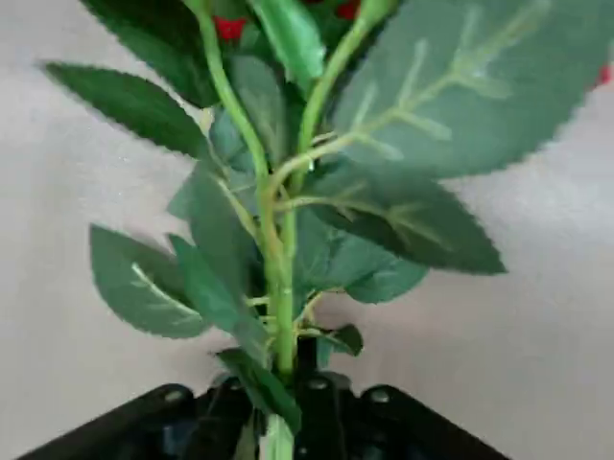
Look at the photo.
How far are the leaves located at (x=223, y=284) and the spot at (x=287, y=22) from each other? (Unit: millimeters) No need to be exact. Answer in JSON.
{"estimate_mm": 79}
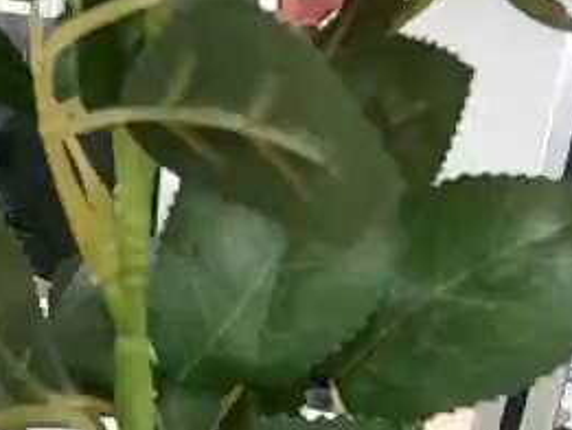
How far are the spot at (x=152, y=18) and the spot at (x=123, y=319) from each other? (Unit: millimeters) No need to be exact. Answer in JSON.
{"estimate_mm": 41}
